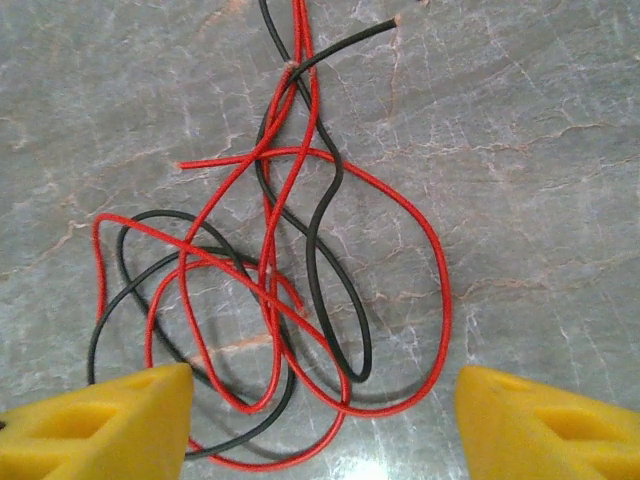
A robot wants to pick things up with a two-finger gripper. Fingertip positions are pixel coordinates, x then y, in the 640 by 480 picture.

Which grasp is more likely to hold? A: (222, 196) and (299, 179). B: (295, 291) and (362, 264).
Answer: B

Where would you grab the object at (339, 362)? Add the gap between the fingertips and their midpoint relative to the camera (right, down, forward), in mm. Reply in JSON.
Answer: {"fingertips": [[315, 319], [378, 298]], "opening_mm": 28, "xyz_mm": [9, 29, 159]}

